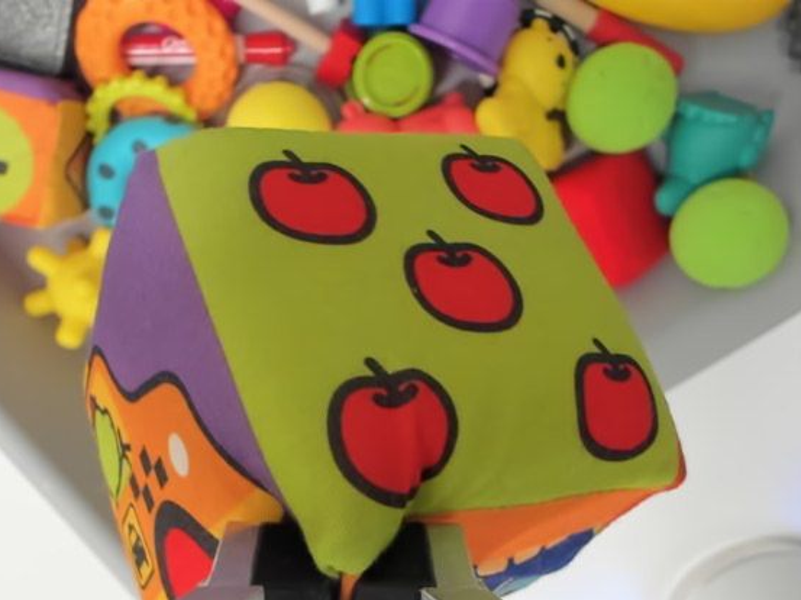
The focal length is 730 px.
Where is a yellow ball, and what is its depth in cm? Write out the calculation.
Location: (271, 105)
Edge pixels: (233, 102), (323, 107)
Span in pixels = sqrt((323 - 233)**2 + (107 - 102)**2) = 90 px
True span ~ 5.0 cm
Distance from the camera = focal length * true span / span in pixels = 730 * 5.0 / 90 = 40.6 cm
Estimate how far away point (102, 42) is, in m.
0.410
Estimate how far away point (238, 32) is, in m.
0.436
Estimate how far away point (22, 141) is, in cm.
39.8
